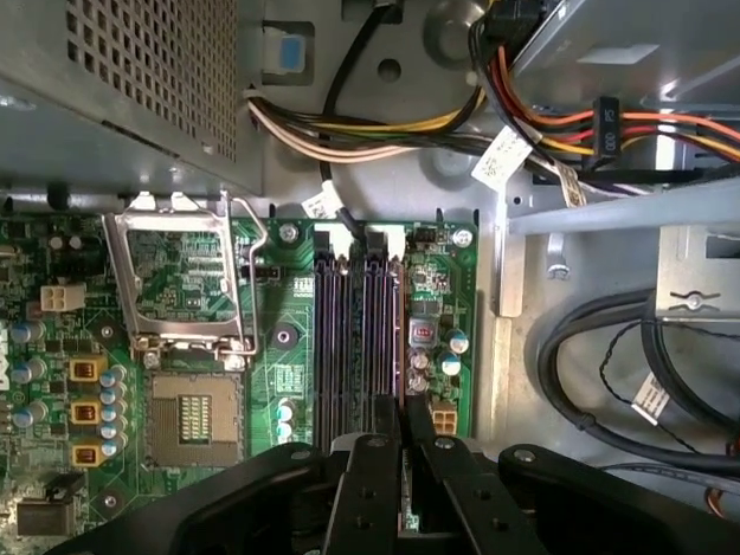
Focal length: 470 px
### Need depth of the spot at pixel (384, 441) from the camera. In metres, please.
About 0.122 m from the camera.

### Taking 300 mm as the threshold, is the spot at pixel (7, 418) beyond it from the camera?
Nope

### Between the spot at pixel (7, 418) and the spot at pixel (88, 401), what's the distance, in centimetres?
My estimate is 4.2 cm.

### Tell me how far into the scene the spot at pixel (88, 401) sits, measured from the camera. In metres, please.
Its depth is about 0.189 m.

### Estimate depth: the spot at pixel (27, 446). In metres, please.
Close to 0.199 m.

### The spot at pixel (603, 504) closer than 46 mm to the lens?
Nope

